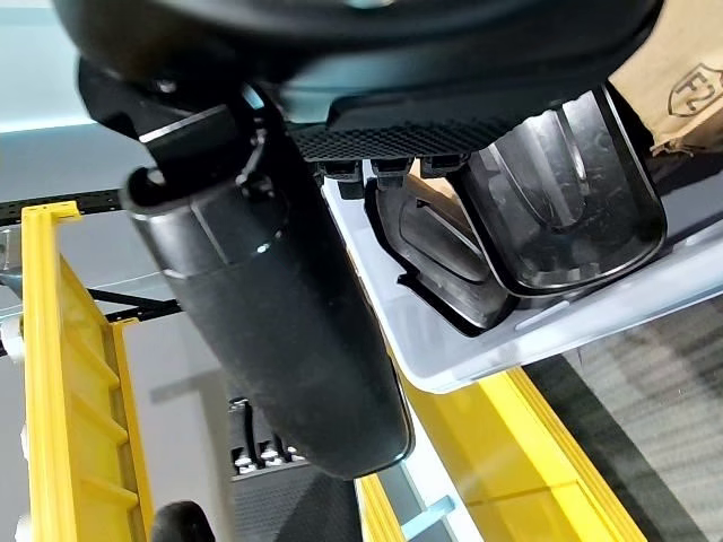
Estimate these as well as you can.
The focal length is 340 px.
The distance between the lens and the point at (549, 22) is 5 cm.
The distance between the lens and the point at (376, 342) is 8 cm.
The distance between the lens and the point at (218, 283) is 6 cm.
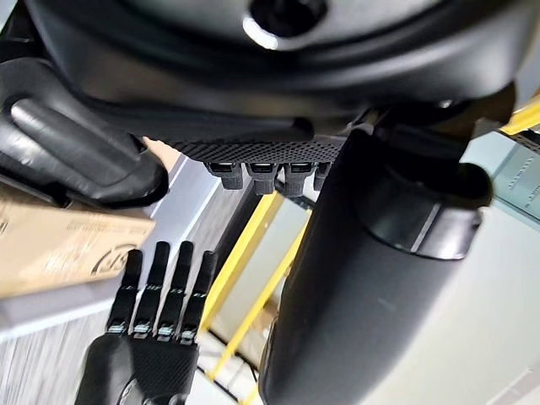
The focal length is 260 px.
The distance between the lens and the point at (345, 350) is 7 cm.
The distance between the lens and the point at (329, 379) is 7 cm.
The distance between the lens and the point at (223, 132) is 6 cm.
